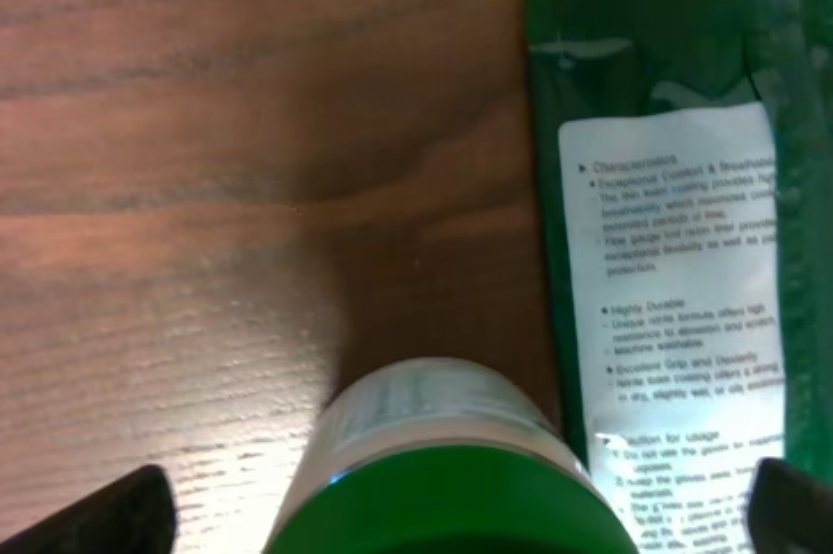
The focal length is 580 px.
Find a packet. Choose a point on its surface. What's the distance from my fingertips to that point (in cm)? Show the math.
Where the fingertips would meet: pixel (450, 516), depth ≈ 9.5 cm
Packet: pixel (652, 121), depth ≈ 14.3 cm
Forward = object depth − fingertip depth = 14.3 − 9.5 = 4.8 cm
Right of the fingertips ≈ 5.0 cm
Down from the fingertips ≈ -8.0 cm
Straight-line distance = √(forward² + right² + down²) = √(4.8² + 5.0² + (-8.0)²) = 10.6 cm
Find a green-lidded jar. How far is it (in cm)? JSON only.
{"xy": [446, 526], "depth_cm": 6.8}
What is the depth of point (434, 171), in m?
0.147
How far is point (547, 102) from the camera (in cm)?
14.4
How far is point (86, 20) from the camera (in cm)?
13.6
